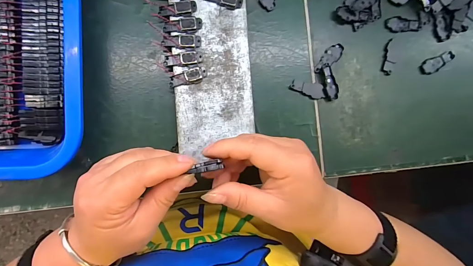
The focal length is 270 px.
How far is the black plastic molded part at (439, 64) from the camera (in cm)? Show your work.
Edge pixels: (419, 70), (455, 56)
Physical size: about 4.2 cm
Size in pixels = sqrt((455 - 419)^2 + (70 - 56)^2) = 39 px
Distance = focal length * physical size / size in pixels = 270 * 4.2 / 39 = 29.1 cm
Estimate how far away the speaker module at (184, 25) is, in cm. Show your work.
Edge pixels: (162, 27), (202, 23)
Physical size: about 4.0 cm
Size in pixels = sqrt((202 - 162)^2 + (27 - 23)^2) = 40 px
Distance = focal length * physical size / size in pixels = 270 * 4.0 / 40 = 27.0 cm
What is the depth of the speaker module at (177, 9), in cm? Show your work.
Edge pixels: (158, 11), (197, 6)
Physical size: about 3.9 cm
Size in pixels = sqrt((197 - 158)^2 + (11 - 6)^2) = 39 px
Distance = focal length * physical size / size in pixels = 270 * 3.9 / 39 = 27.0 cm
